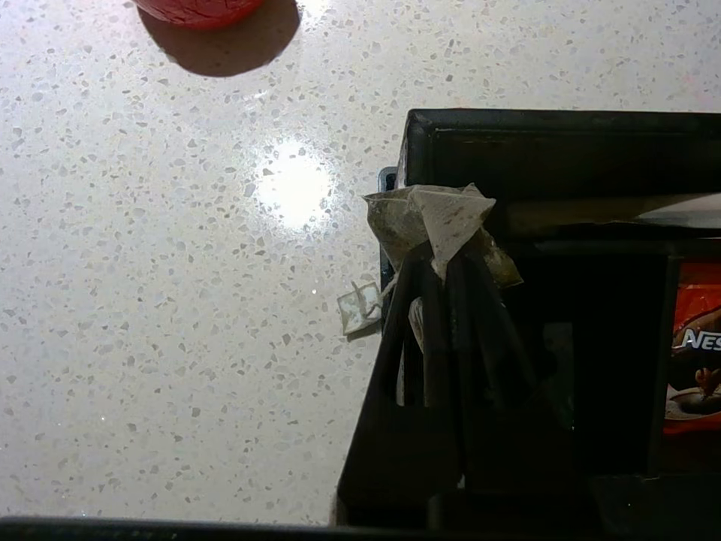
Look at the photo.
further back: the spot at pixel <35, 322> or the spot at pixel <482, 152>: spot at pixel <35, 322>
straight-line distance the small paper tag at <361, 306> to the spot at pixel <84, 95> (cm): 15.1
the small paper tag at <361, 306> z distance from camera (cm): 21.1
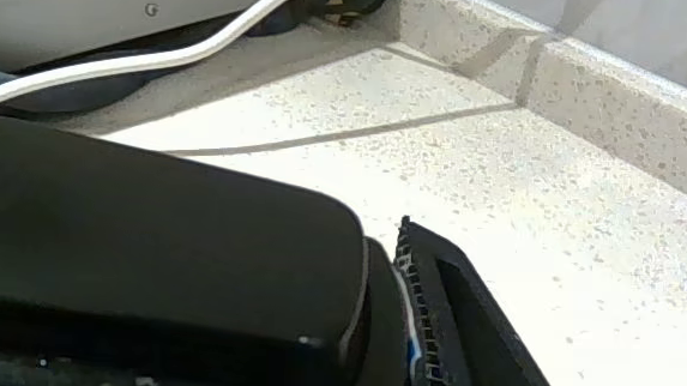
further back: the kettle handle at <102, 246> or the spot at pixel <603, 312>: spot at pixel <603, 312>
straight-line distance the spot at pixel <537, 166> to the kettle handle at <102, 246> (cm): 41.1
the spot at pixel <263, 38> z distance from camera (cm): 55.7
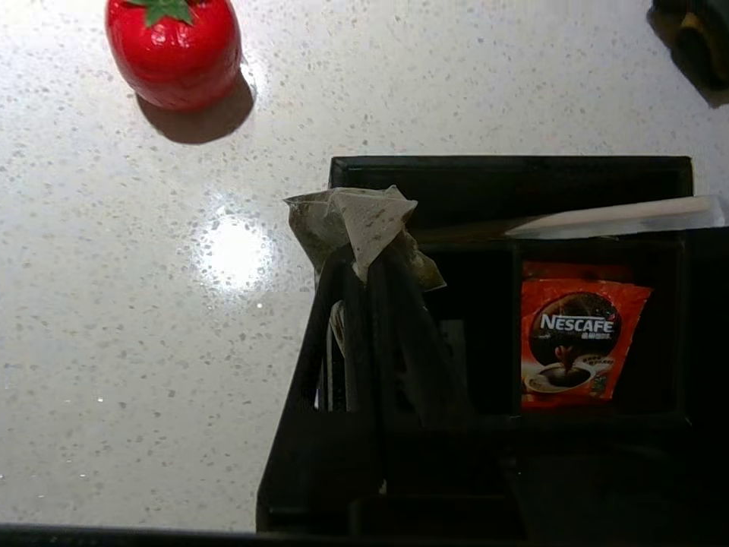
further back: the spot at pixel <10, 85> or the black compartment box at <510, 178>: spot at pixel <10, 85>
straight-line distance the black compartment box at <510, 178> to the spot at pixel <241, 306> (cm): 15.4
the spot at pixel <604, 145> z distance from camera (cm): 32.9
